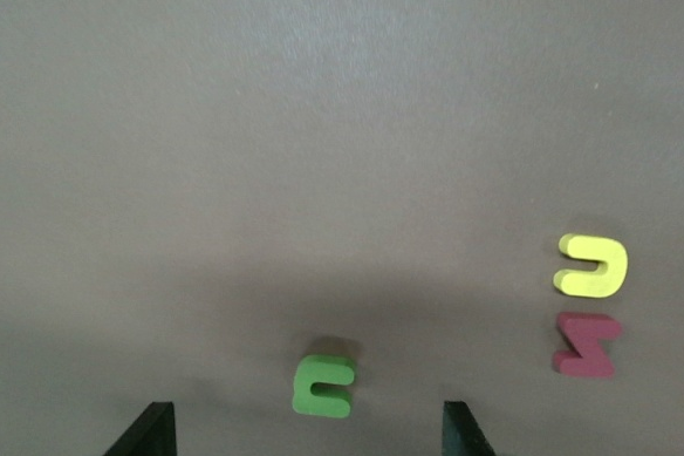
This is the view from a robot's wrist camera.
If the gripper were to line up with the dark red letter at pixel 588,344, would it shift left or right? Right
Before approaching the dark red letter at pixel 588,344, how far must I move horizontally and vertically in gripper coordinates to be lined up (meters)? 0.108 meters to the right, then 0.020 meters up
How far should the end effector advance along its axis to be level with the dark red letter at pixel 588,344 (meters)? About 0.015 meters
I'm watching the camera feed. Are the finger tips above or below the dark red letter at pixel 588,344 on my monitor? Below
